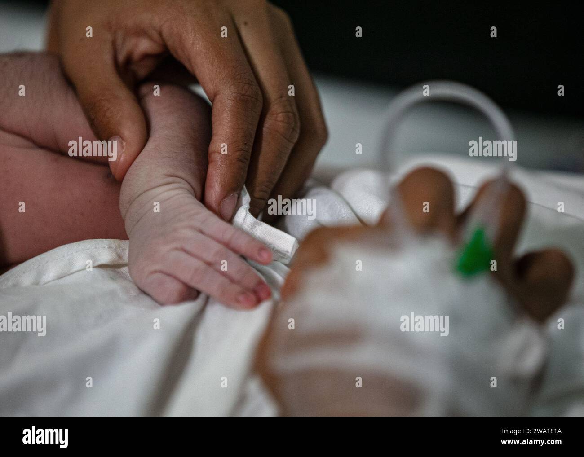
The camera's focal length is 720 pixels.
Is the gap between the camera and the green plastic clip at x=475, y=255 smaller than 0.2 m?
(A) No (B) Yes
A
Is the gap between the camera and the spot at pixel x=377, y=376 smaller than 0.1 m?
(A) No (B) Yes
A
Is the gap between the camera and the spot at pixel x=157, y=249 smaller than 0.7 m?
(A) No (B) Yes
B
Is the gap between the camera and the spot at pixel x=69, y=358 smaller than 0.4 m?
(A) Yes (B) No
A
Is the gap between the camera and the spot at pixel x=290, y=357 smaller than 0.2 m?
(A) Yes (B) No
B
